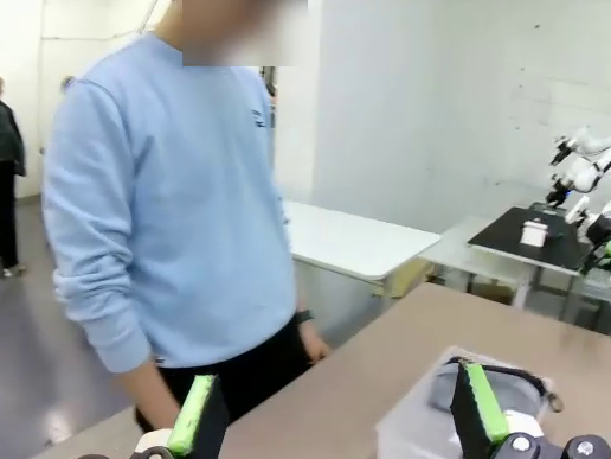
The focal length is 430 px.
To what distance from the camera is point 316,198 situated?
2.200 meters

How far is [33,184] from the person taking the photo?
13.767ft

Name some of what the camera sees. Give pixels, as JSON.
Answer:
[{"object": "basket", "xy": [413, 438]}]

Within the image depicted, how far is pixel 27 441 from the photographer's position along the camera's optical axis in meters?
1.425

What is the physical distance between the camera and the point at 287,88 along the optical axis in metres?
2.041

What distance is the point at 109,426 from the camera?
1.572m

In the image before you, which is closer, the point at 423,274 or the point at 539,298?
the point at 423,274

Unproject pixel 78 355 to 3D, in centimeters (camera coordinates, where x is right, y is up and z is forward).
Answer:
(-126.1, -68.4, 208.0)

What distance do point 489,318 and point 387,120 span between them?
74.61 inches

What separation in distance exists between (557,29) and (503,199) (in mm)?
1333

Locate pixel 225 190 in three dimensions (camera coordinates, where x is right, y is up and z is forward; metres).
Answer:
(-0.120, 0.059, 0.638)

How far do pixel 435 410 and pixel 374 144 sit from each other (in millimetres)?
2086

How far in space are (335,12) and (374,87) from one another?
57.4 cm

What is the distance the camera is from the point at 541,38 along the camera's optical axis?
98.36 inches

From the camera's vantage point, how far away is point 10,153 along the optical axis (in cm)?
257.9

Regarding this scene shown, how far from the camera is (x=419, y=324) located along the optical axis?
37.42 inches

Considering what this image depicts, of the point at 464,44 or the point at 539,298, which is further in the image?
the point at 464,44
